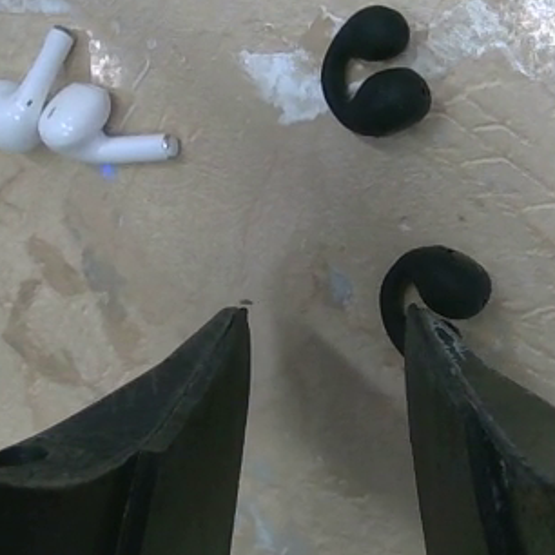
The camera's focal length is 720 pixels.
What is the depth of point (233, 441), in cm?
12.2
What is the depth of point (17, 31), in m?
0.174
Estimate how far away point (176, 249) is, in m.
0.174
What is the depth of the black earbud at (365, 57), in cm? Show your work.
True size ~ 2.6 cm
Endpoints: (352, 16), (390, 133)
Apparent size = sqrt((390 - 352)**2 + (133 - 16)**2) = 123 px
Depth = focal length * true size / apparent size = 720 * 2.6 / 123 = 15.2 cm
